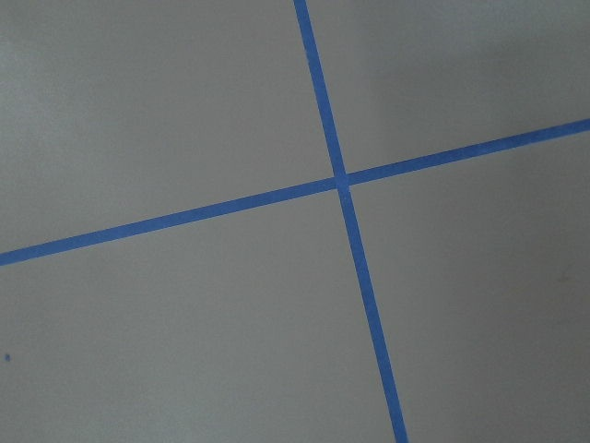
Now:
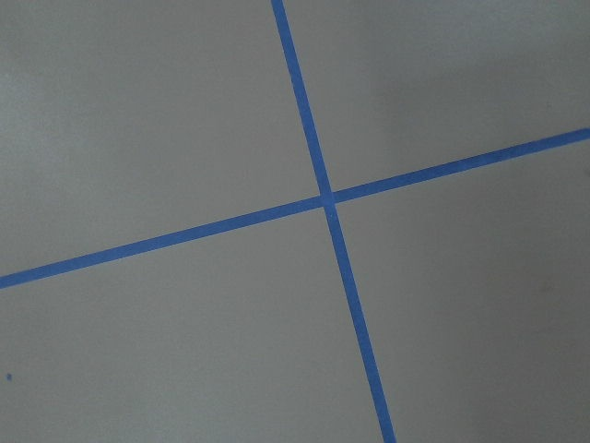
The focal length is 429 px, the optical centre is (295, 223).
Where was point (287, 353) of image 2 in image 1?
[296, 338]
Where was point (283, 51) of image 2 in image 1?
[299, 25]
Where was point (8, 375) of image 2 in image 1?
[7, 355]
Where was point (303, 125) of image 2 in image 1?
[318, 103]
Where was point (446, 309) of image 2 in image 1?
[461, 297]
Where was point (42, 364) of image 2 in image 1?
[43, 344]
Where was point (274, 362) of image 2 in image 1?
[282, 347]
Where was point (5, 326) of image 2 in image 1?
[4, 305]
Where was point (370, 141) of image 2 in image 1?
[387, 122]
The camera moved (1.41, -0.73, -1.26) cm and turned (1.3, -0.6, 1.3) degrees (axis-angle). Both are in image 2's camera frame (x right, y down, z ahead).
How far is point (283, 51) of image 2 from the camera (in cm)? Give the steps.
In image 1: (299, 25)
Lens distortion: small
Without the rotation = (299, 25) rotated by (-1.3, 0.6, -1.3) degrees = (299, 37)
Shift in x = 299 - 283 = 16 px
Pixels from centre = 299 - 295 = 4 px
Depth = (focal length * move right - pixels from centre * move ahead) / shift = (429 * 1.41 - 4 * (-1.26)) / 16 = (604.89 - (-5.04)) / 16 = 609.93 / 16 = 38.1 cm
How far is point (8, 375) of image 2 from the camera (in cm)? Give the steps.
In image 1: (7, 355)
Lens distortion: small
Without the rotation = (7, 355) rotated by (-1.3, 0.6, -1.3) degrees = (15, 371)
Shift in x = 15 - 8 = 7 px, too small to triangulate
Depth by eye ~ 37.0 cm
